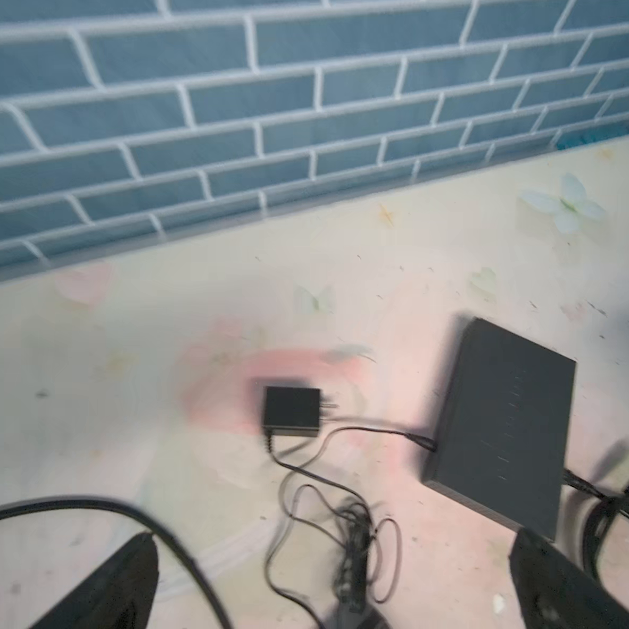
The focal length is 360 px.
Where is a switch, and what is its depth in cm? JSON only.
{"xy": [505, 422], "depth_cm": 31.1}
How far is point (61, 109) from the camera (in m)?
0.288
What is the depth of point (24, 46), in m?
0.250
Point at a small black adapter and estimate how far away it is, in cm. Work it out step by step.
Position in the image: (291, 408)
Edges: (263, 410), (320, 413)
Apparent size = √((320 − 263)² + (413 − 410)²) = 57 px
True size ≈ 4.7 cm
Distance from the camera = focal length × true size ÷ apparent size = 360 × 4.7 ÷ 57 = 29.7 cm
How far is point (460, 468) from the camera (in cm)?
28.9
